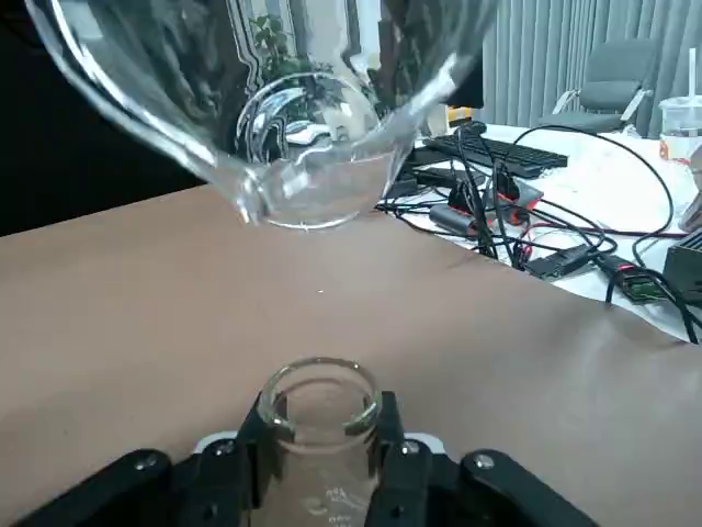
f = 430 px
Pixel <540, 338> appears at a camera distance of 16.0 inches.
From where the picture was taken, the conical flask at <319, 412> is about 6.1 inches away.
Comparing pixel <98, 204> with pixel <230, 426>, the nearer to the camera is pixel <230, 426>.
The camera depth at pixel <676, 298> is 15.6 inches.
The range offset of pixel <641, 183> beyond pixel <388, 254> is 4.1 inches.
As the crow flies, pixel <388, 254> to the conical flask at <319, 412> is 18.7 inches.
Looking through the camera, pixel <75, 150> is about 39.6 inches away.
